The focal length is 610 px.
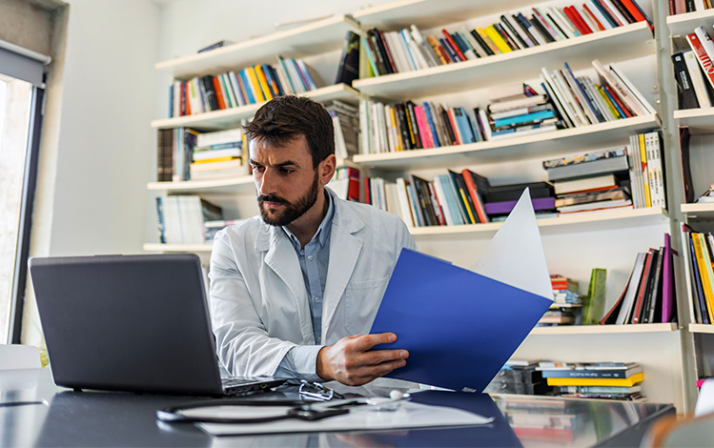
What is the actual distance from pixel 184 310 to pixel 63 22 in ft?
9.26

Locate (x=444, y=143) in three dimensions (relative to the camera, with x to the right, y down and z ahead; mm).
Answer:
(360, -331, 2518)

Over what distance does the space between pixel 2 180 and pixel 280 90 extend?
1450 mm

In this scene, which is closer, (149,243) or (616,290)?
(616,290)

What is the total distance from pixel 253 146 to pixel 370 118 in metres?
1.23

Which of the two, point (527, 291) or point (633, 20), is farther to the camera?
point (633, 20)

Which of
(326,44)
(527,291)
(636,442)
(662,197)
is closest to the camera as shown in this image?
(636,442)

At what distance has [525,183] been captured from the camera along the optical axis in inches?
91.0

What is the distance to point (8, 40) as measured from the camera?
2908 millimetres

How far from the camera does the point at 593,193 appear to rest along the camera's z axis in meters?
2.19

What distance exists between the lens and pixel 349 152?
2.70 metres

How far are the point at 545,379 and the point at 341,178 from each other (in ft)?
3.74

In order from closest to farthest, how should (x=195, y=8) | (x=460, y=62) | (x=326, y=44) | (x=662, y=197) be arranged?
(x=662, y=197) < (x=460, y=62) < (x=326, y=44) < (x=195, y=8)

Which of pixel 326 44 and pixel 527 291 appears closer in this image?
pixel 527 291

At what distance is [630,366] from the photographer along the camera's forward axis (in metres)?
2.11

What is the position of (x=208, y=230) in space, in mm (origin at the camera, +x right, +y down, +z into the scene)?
(-737, 31, 3039)

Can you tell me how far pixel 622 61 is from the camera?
7.82 feet

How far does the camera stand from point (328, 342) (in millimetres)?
1433

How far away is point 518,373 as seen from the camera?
2195mm

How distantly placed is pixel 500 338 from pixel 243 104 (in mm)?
2402

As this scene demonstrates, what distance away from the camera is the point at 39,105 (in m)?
3.07

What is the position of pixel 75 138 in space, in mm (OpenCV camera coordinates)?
(-1421, -431, 3100)

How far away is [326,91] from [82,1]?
149cm
